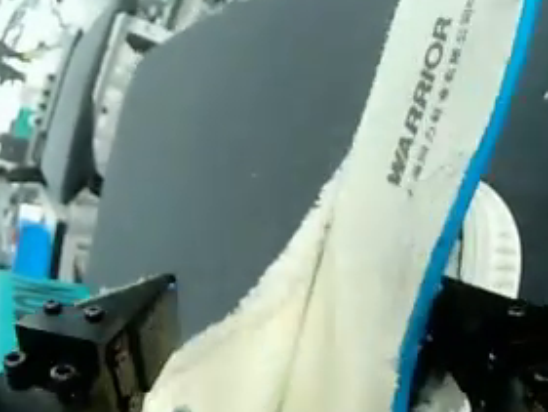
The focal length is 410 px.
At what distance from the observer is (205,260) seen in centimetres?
32.1

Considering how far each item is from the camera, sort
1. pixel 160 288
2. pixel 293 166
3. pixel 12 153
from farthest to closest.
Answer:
pixel 12 153 → pixel 293 166 → pixel 160 288

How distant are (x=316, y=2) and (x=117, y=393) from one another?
271 mm

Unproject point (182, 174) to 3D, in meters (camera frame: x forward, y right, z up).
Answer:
(0.385, -0.087, 0.028)

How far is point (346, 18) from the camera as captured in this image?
236mm

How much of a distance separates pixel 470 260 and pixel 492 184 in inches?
1.70

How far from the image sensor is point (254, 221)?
10.88 inches

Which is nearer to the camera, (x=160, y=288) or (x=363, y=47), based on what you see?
(x=160, y=288)

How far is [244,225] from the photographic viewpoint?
286 millimetres

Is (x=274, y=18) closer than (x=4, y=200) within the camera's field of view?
Yes

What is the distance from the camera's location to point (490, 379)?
7.2cm

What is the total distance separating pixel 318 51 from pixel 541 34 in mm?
149

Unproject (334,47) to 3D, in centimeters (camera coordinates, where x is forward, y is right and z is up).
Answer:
(24.2, 3.7, 9.8)

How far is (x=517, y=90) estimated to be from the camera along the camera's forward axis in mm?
143

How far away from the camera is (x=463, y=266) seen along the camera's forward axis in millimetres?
124

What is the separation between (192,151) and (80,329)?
31.5 centimetres

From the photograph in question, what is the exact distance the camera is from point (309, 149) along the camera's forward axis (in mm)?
244

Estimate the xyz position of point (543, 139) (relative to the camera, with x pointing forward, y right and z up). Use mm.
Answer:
(133, 103, 22)

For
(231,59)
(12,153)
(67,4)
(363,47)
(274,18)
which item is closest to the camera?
(363,47)

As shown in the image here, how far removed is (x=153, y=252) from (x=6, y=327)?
0.189m

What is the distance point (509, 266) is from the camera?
129 mm

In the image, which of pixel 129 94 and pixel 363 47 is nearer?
pixel 363 47

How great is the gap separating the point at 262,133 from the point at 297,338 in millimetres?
181
